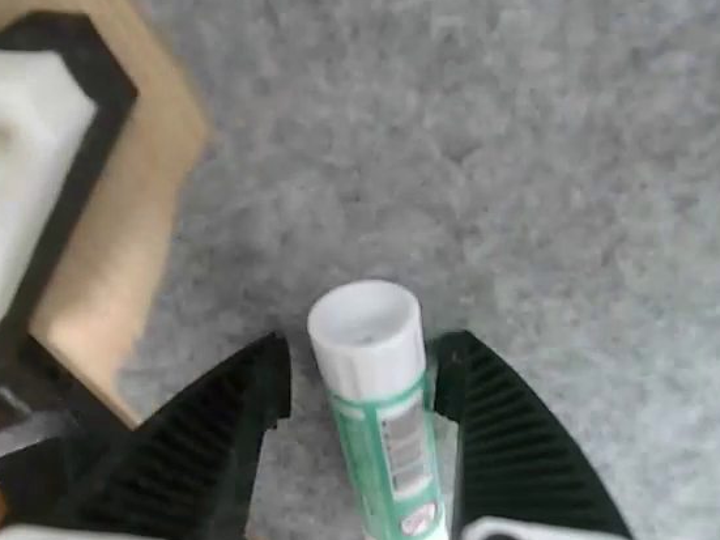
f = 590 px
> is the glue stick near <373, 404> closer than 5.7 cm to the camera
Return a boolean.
False
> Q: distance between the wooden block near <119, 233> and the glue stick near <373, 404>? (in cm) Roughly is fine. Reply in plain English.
It's about 6 cm.
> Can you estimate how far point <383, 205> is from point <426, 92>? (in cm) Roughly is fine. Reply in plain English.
Roughly 2 cm.
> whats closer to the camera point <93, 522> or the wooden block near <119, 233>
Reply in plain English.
Point <93, 522>.
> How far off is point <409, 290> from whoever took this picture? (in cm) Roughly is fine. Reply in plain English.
About 11 cm from the camera.
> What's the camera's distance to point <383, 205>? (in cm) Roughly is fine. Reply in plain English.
Point <383, 205> sits about 10 cm away.
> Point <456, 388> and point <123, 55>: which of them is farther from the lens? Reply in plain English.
That's point <456, 388>.
